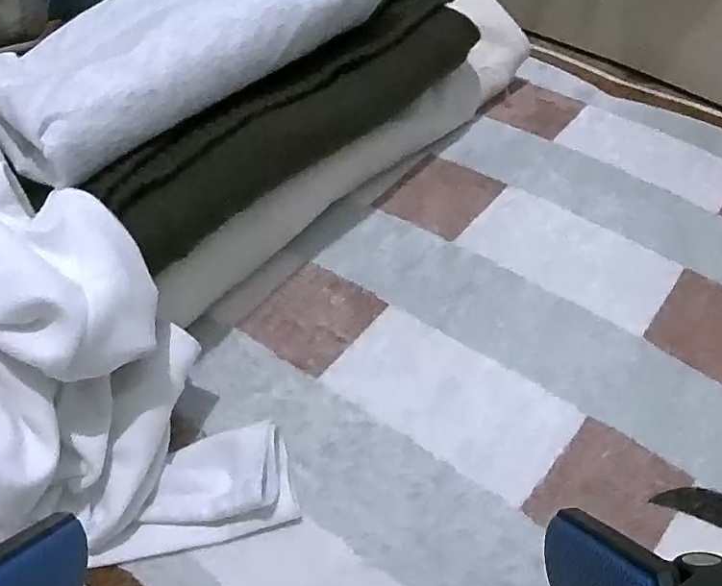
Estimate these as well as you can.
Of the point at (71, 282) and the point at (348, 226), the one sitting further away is the point at (348, 226).
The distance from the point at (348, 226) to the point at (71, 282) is 21.9 cm.
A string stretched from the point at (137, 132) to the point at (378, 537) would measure 22.8 cm.
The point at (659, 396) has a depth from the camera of 35.8 cm.
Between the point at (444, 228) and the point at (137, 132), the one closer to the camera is the point at (137, 132).
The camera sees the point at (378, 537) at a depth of 32.2 cm.
